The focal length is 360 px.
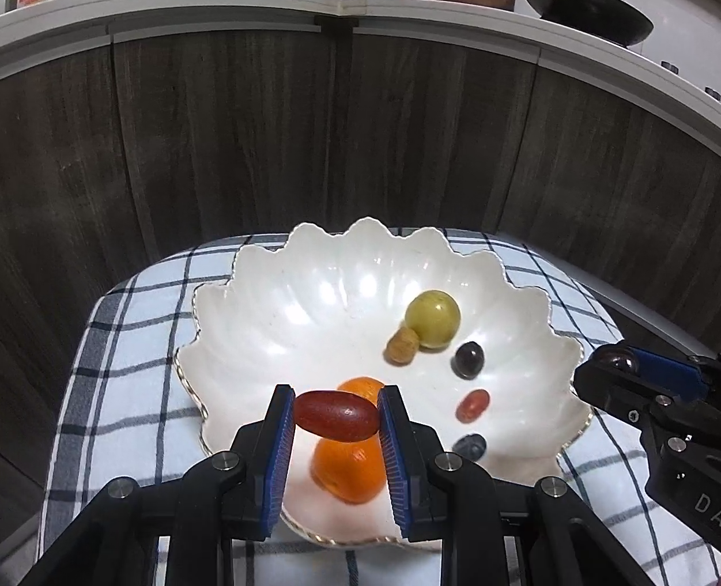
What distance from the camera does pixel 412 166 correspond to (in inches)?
24.87

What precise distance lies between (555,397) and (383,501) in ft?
0.46

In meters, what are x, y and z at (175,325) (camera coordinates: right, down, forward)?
(-0.166, 0.028, 0.287)

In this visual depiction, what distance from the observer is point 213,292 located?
0.783 ft

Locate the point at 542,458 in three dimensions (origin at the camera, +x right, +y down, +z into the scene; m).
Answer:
(0.113, 0.099, 0.179)

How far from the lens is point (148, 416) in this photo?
8.42 inches

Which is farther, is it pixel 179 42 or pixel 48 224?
pixel 179 42

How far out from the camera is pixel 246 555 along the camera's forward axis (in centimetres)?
15.6

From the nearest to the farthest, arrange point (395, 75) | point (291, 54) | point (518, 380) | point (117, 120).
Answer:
point (518, 380) < point (117, 120) < point (291, 54) < point (395, 75)

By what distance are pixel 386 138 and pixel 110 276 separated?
530mm

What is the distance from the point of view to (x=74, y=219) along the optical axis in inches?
12.82

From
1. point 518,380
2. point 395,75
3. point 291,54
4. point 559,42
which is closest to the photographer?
point 518,380

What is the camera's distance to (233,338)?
0.803 ft

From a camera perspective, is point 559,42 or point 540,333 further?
point 559,42

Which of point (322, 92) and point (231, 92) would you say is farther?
point (322, 92)

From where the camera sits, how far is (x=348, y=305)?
1.053 feet

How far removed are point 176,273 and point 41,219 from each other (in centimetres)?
19.8

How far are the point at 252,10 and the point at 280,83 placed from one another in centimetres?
14.9

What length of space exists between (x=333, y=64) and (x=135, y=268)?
52.4 centimetres

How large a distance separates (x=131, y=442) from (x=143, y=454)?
0.55 inches

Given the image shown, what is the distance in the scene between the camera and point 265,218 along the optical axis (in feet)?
2.13

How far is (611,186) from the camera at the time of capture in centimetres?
43.9

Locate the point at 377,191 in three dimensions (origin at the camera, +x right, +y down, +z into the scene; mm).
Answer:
(36, -207, 705)
